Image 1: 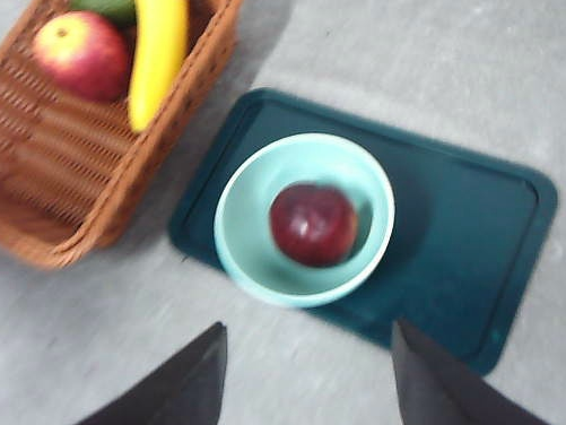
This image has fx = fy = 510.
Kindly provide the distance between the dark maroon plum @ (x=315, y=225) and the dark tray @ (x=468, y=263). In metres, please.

The dark maroon plum @ (x=315, y=225) and the dark tray @ (x=468, y=263) are 0.114 m apart.

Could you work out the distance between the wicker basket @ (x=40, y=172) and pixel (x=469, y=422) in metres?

A string stretched from the wicker basket @ (x=40, y=172) to pixel (x=469, y=422) would measure 0.469 m.

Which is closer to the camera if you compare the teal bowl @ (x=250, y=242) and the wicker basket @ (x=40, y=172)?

Between the teal bowl @ (x=250, y=242) and the wicker basket @ (x=40, y=172), the one closer to the camera is the teal bowl.

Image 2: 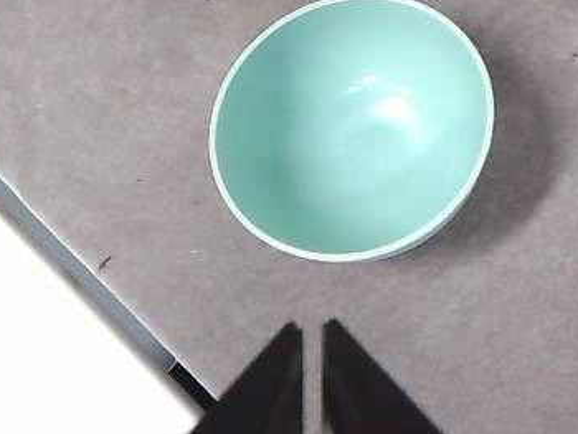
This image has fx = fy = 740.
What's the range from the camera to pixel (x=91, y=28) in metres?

In camera coordinates, pixel (x=91, y=28) has a depth of 0.432 m.

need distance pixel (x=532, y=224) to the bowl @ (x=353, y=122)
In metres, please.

The actual distance between pixel (x=532, y=224) and the bowl @ (x=353, y=122) is close to 0.095 m.

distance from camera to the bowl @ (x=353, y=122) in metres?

As far as I can tell, the bowl @ (x=353, y=122) is 0.356 m from the camera.

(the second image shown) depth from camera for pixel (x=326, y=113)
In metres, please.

Pixel (x=326, y=113) has a depth from the camera of 0.356 m.

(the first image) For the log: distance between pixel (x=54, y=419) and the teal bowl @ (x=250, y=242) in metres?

Pixel (x=54, y=419) and the teal bowl @ (x=250, y=242) are 0.199 m apart.

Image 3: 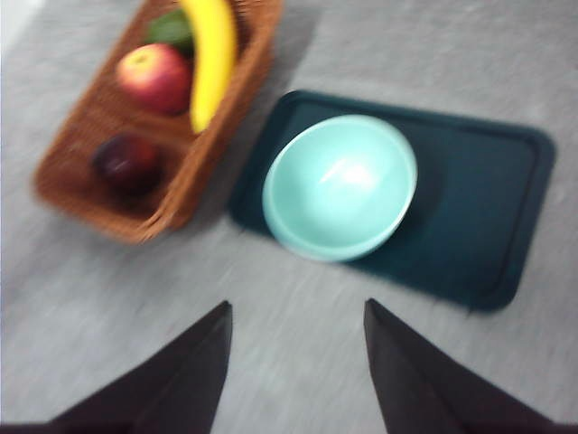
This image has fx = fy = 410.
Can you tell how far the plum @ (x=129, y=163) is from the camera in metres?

The photo places the plum @ (x=129, y=163) at a depth of 0.410 m.

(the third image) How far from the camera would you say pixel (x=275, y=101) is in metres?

Pixel (x=275, y=101) is at a depth of 0.456 m.

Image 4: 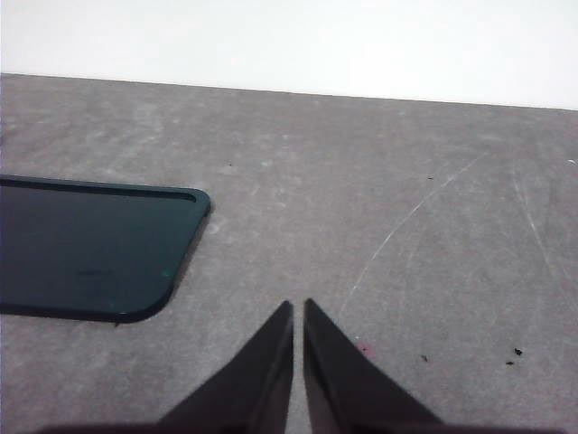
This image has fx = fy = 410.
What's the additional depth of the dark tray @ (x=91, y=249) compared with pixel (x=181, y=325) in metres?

Along the optical axis, the dark tray @ (x=91, y=249) is offset behind pixel (x=181, y=325) by 0.054 m.

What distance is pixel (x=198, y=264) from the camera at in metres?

Pixel (x=198, y=264) is at a depth of 0.314 m.

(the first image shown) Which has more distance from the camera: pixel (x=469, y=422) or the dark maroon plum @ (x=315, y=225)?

Of the dark maroon plum @ (x=315, y=225) and pixel (x=469, y=422), the one sitting further away is the dark maroon plum @ (x=315, y=225).

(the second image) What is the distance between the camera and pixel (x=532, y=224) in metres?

Measured from the camera, pixel (x=532, y=224) is 0.323 m away.

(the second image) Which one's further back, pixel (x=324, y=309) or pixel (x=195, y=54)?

Checking pixel (x=324, y=309) against pixel (x=195, y=54), the farther from the camera turns out to be pixel (x=195, y=54).

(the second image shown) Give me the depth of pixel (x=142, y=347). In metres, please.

The camera is separated from pixel (x=142, y=347) by 0.368 m.

